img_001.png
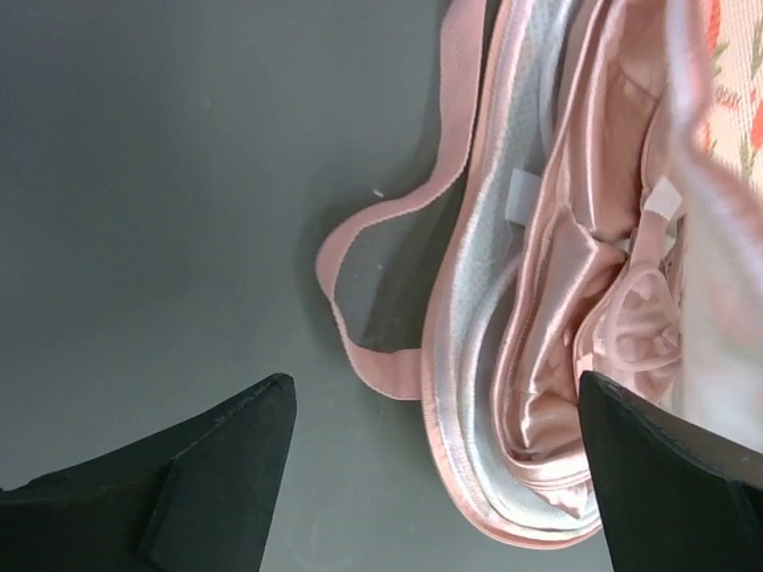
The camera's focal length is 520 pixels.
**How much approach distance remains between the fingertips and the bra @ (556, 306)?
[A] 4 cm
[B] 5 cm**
[B] 5 cm

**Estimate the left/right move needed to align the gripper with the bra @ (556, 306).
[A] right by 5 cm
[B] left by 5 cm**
[A] right by 5 cm

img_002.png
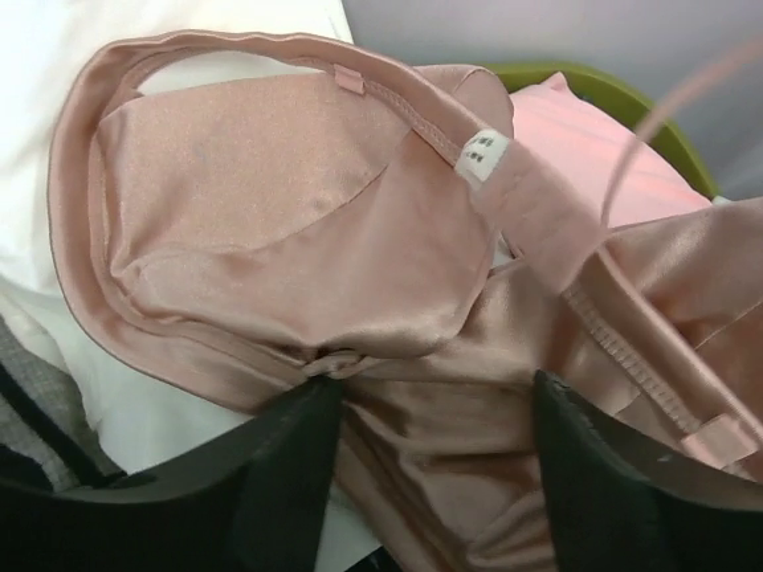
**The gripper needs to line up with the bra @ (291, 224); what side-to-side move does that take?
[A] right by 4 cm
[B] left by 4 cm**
[B] left by 4 cm

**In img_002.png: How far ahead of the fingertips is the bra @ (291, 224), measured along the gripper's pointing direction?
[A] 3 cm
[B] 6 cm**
[A] 3 cm

